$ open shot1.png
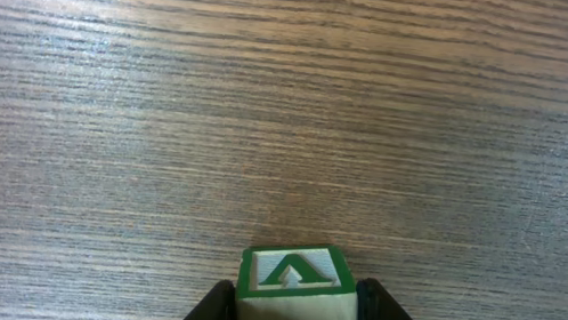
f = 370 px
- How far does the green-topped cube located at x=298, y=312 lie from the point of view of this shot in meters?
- 0.085 metres
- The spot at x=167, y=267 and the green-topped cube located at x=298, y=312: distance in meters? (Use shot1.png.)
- 0.051 metres
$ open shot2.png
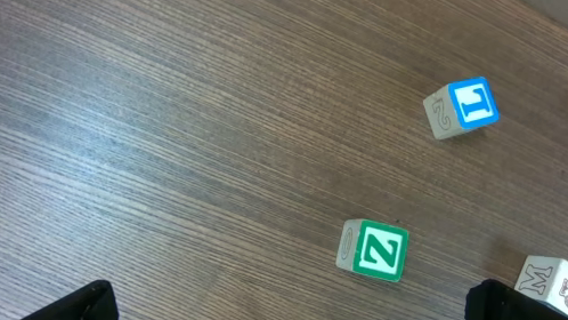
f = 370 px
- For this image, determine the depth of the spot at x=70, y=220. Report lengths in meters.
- 0.215 metres
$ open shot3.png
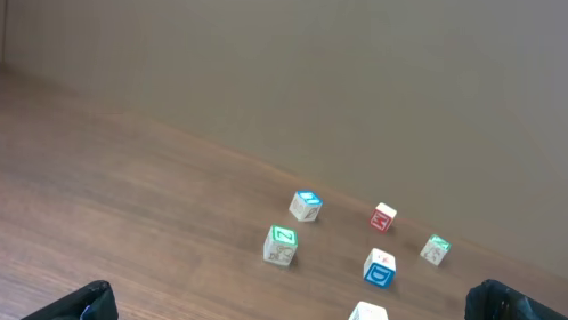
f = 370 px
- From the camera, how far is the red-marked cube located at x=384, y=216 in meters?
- 0.564 metres
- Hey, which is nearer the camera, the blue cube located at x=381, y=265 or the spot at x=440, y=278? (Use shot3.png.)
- the blue cube located at x=381, y=265
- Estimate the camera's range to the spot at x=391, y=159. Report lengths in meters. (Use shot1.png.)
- 0.113 metres
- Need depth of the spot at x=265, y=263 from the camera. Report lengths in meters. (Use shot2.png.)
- 0.226 metres
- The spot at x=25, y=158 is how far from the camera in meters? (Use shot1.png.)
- 0.113 metres
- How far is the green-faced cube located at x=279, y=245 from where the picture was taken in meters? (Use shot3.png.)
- 0.406 metres
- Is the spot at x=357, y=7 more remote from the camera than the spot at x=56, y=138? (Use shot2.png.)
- yep
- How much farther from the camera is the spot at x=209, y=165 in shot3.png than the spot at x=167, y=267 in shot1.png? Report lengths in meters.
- 0.455 metres
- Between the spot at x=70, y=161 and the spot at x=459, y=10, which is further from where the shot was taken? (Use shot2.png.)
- the spot at x=459, y=10
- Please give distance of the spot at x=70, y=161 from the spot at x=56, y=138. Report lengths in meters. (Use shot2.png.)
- 0.016 metres
